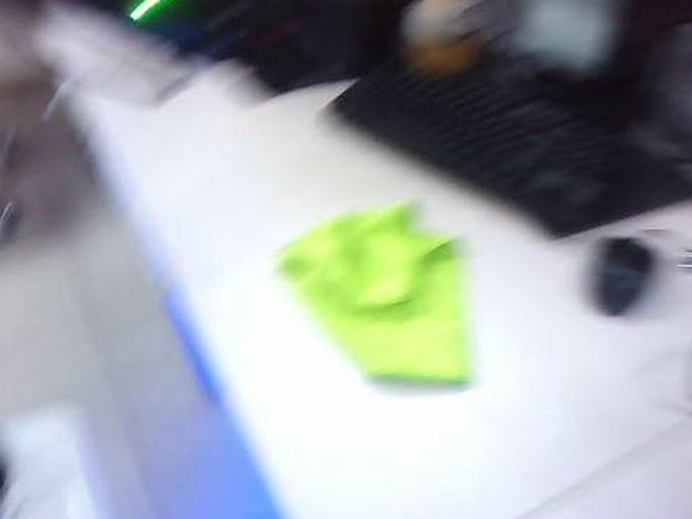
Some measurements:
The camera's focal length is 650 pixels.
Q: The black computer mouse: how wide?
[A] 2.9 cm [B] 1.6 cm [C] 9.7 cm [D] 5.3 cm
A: D
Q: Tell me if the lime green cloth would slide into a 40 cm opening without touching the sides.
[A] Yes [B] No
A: A
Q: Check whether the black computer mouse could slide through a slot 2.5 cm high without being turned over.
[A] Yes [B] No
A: B
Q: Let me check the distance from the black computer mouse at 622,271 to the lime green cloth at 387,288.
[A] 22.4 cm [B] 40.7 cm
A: A
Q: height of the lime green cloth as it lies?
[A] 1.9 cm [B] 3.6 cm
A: B
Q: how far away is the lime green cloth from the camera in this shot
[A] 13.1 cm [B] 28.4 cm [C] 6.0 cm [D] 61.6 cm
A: D
